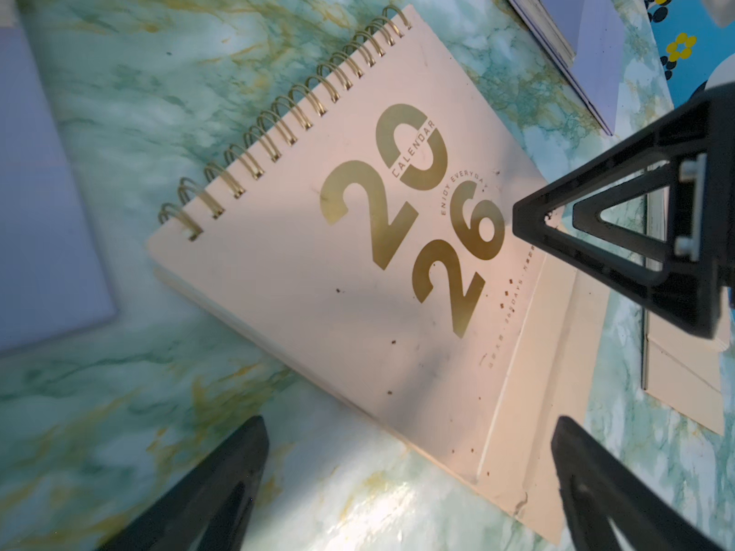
Query: Suppose you drive the end effector forward by 2 cm. Would you still come up short of the central peach-beige spiral-bound calendar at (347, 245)?
Result: yes
Query: How far apart sideways are the gripper tips and the central peach-beige spiral-bound calendar, and in what direction (centimetres)? Roughly is fine. Just the number. Positive means right.
Result: -2
